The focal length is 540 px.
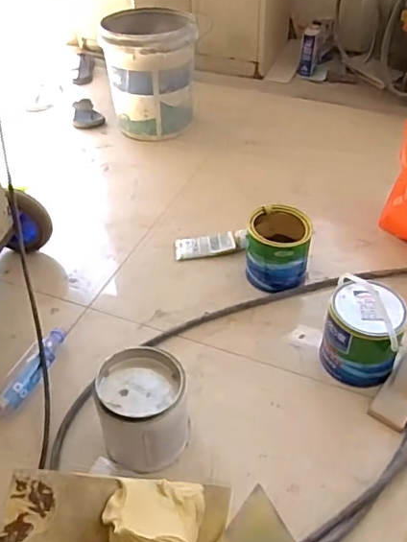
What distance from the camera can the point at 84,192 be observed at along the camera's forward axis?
1.595 metres

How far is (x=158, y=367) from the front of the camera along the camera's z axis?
0.965m

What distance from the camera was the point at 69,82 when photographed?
7.224 feet

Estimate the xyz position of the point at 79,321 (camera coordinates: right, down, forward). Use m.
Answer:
(-0.282, 0.114, 1.240)

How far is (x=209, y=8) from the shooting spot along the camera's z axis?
7.026ft

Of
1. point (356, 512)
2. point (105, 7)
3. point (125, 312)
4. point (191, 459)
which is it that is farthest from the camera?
point (105, 7)

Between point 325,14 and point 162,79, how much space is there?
1.110m

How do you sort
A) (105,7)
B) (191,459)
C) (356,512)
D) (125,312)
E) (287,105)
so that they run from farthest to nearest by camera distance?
(105,7) > (287,105) > (125,312) > (191,459) > (356,512)

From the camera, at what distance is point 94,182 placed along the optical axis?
165.1cm

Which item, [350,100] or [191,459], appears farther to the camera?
[350,100]

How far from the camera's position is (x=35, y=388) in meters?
1.072

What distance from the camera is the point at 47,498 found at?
336 mm

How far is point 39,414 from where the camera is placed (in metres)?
1.042

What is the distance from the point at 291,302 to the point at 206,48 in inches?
54.97

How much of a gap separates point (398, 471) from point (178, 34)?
1355mm

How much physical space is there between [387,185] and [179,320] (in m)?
0.794

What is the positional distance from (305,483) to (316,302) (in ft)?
1.439

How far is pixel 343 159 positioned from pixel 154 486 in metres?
1.512

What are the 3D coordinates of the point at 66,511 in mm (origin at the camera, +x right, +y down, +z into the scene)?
(-84, 147, 342)

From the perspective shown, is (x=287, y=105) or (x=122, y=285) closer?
(x=122, y=285)

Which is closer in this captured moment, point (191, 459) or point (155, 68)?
point (191, 459)

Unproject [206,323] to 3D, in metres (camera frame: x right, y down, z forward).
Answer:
(0.008, 0.119, 1.237)

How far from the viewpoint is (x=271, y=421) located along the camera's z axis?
1.030m
